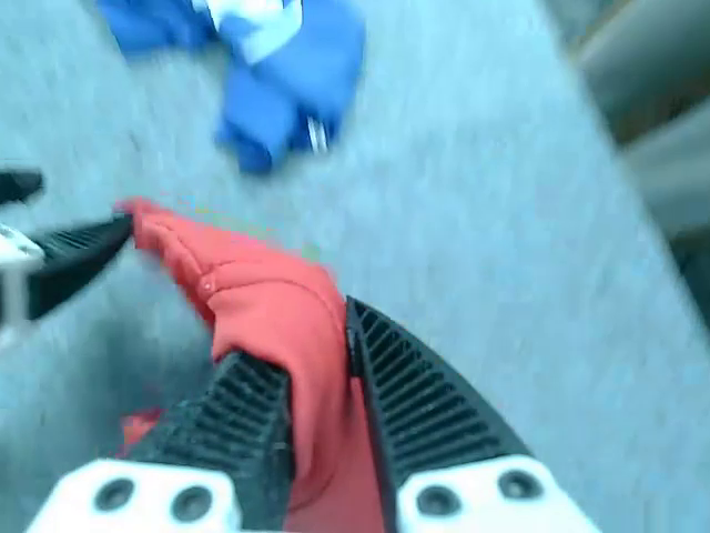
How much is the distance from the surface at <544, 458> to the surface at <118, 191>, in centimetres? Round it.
roughly 34 cm
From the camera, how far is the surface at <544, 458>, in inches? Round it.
roughly 14 in
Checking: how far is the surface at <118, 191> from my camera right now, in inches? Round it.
roughly 13 in
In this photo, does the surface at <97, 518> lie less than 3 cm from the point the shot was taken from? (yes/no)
no
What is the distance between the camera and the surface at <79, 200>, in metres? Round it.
roughly 0.33 m
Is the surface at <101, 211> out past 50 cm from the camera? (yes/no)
no
